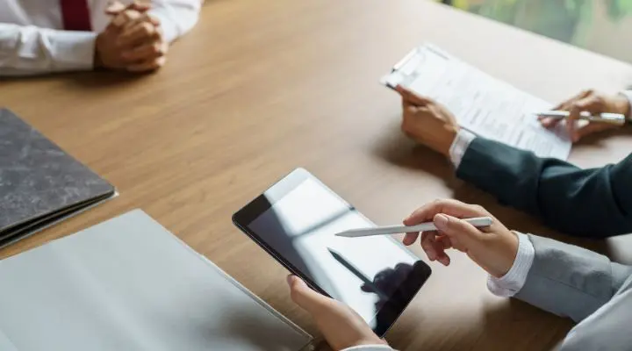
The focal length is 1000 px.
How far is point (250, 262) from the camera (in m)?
1.040
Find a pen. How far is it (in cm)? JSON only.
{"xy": [407, 229], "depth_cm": 101.4}
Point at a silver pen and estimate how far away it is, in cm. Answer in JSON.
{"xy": [587, 117], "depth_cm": 127.4}
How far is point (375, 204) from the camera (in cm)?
113.1
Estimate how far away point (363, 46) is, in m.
1.446
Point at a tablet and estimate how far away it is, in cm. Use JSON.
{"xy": [333, 256], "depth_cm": 100.7}
